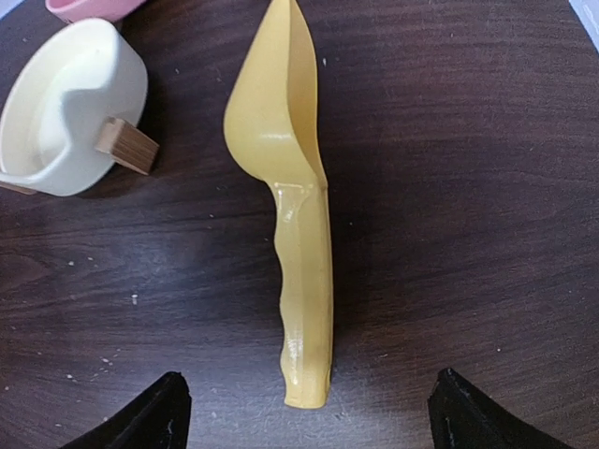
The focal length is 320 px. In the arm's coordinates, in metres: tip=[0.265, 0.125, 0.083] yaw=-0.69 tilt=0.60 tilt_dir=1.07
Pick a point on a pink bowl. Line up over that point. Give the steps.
Pink bowl: at (88, 11)
Where the gripper would land: (322, 357)
Error right in the picture ≈ -0.177 m
Error up in the picture ≈ 0.240 m
Picture right, in the arm's axes = (cos(yaw), sin(yaw)) = (cos(-0.69), sin(-0.69)) = (0.771, -0.637)
Picture up, in the arm's axes = (-sin(yaw), cos(yaw)) = (0.637, 0.771)
Move = error right × picture right + error up × picture up = -0.177 × (0.771, -0.637) + 0.240 × (0.637, 0.771) = (0.016, 0.298) m
Target = tip + move = (0.265, 0.125) + (0.016, 0.298) = (0.281, 0.423) m
Length of the move = √(0.016² + 0.298²) = 0.298 m
Lined up before the move (within 0.02 m)? 0.298 ≥ 0.02, so no
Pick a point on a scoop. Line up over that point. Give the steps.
Scoop: at (271, 139)
Where the gripper would land: (322, 357)
Error right in the picture ≈ -0.017 m
Error up in the picture ≈ 0.094 m
Picture right, in the arm's axes = (cos(yaw), sin(yaw)) = (cos(-0.69), sin(-0.69)) = (0.771, -0.637)
Picture up, in the arm's axes = (-sin(yaw), cos(yaw)) = (0.637, 0.771)
Move = error right × picture right + error up × picture up = -0.017 × (0.771, -0.637) + 0.094 × (0.637, 0.771) = (0.047, 0.083) m
Target = tip + move = (0.265, 0.125) + (0.047, 0.083) = (0.312, 0.208) m
Length of the move = √(0.047² + 0.083²) = 0.095 m
Lined up before the move (within 0.02 m)? 0.095 ≥ 0.02, so no
